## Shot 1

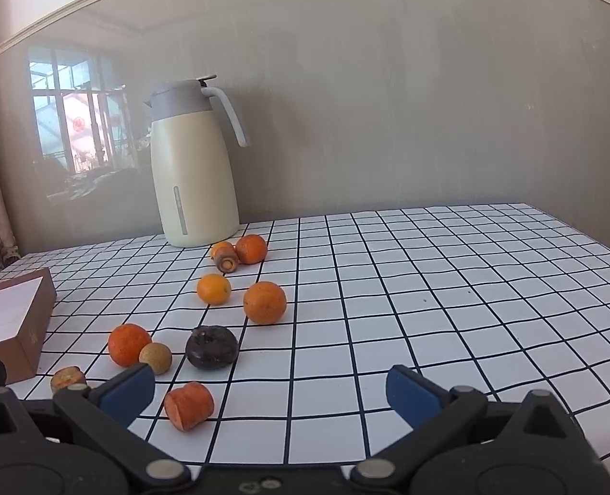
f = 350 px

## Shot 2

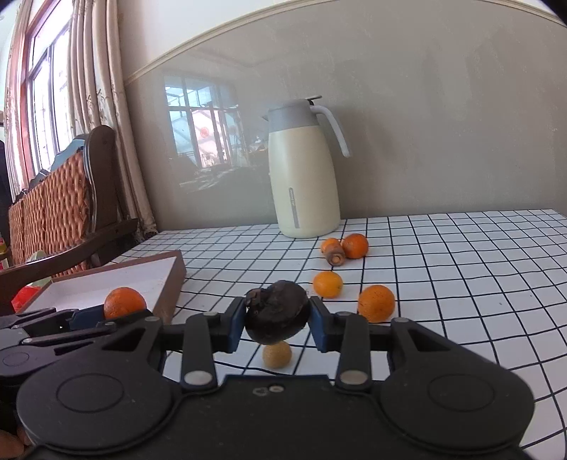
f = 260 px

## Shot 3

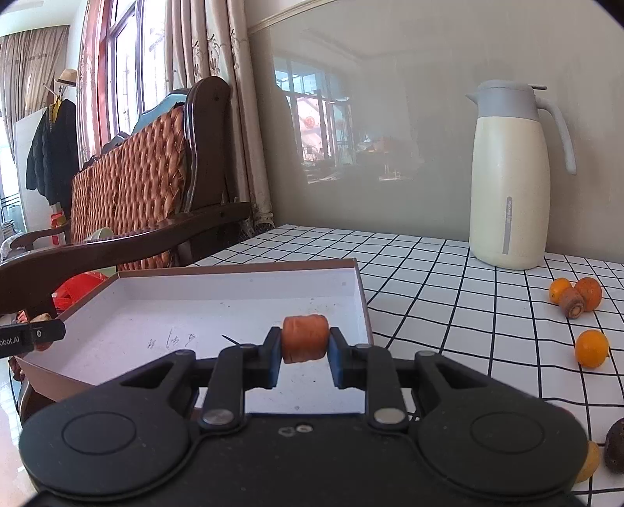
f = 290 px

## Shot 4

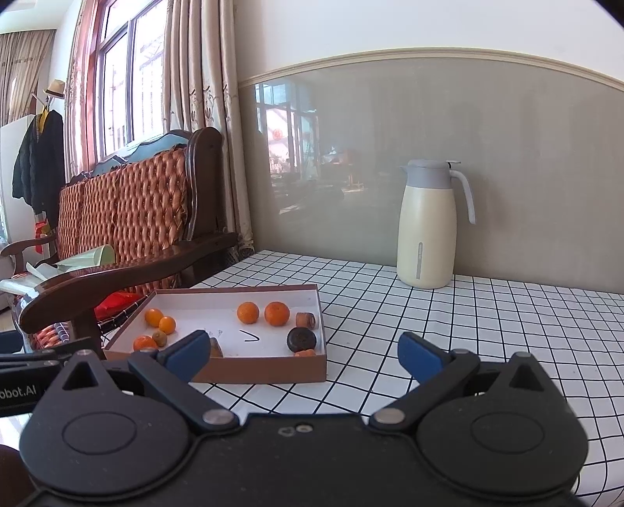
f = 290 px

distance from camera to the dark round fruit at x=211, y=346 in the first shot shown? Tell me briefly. Roughly 26.2 cm.
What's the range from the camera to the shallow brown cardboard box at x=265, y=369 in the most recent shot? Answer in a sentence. It's roughly 35.2 cm from the lens.
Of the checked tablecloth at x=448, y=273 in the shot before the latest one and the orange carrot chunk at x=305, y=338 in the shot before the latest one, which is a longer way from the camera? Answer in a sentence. The checked tablecloth lies farther out.
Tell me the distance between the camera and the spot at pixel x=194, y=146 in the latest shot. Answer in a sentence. I'd estimate 75.4 cm.
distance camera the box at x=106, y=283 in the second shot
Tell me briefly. Estimated at 43.9 cm.
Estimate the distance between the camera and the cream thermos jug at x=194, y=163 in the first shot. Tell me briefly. 52.9 cm, roughly.
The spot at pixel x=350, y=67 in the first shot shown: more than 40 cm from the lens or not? yes
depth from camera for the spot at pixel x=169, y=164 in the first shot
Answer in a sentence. I'd estimate 52.5 cm.
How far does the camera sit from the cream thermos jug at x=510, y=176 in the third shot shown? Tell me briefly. Roughly 30.6 cm from the viewpoint.
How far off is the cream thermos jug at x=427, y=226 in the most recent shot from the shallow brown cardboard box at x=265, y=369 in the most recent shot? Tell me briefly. ~41.8 cm
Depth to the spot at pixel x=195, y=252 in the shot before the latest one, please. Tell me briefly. Maybe 61.1 cm.
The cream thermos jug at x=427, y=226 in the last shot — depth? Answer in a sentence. The camera is 55.5 cm from the cream thermos jug at x=427, y=226 in the last shot.
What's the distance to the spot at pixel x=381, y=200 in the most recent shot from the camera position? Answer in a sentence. The camera is 72.5 cm from the spot at pixel x=381, y=200 in the most recent shot.
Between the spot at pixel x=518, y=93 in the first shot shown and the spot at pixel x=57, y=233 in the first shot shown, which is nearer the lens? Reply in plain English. The spot at pixel x=518, y=93 in the first shot shown, by the look of it.
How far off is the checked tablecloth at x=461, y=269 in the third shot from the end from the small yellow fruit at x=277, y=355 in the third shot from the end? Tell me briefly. roughly 27.6 cm
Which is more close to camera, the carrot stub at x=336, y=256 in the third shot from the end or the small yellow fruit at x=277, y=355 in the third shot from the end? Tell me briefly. The small yellow fruit, it seems.
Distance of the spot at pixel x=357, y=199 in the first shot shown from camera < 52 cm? no
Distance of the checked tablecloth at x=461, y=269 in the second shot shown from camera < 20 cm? no
